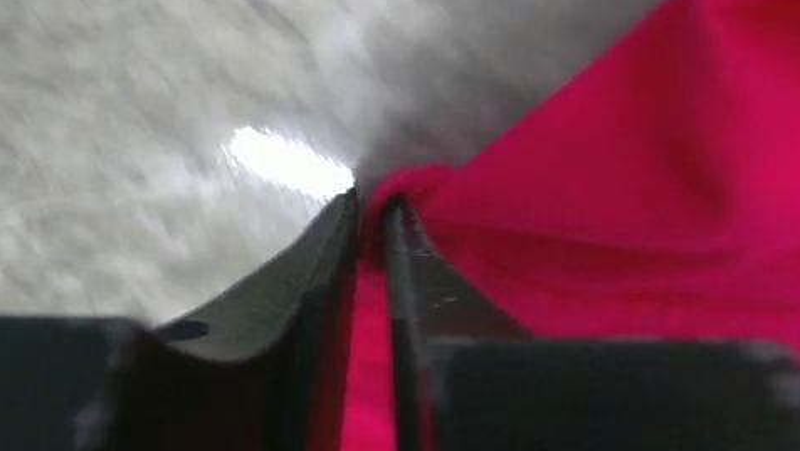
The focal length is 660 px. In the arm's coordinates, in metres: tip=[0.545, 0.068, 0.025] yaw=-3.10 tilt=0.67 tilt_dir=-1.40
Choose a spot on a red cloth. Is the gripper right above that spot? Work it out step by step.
Red cloth: at (730, 182)
Going straight down, the gripper lands at: (372, 208)
Offset right in the picture ~ 0.074 m
Offset up in the picture ~ 0.012 m
Picture right, in the arm's axes = (cos(yaw), sin(yaw)) = (cos(-3.10), sin(-3.10)) = (-0.999, -0.042)
Picture up, in the arm's axes = (-sin(yaw), cos(yaw)) = (0.042, -0.999)
Move = offset right * picture right + offset up * picture up = 0.074 * (-0.999, -0.042) + 0.012 * (0.042, -0.999) = (-0.073, -0.015) m
New position = tip + move = (0.545, 0.068) + (-0.073, -0.015) = (0.472, 0.053) m
Length of the move = sqrt((-0.073)**2 + (-0.015)**2) = 0.075 m
Lined up (within 0.02 m)? 0.075 >= 0.02, so no
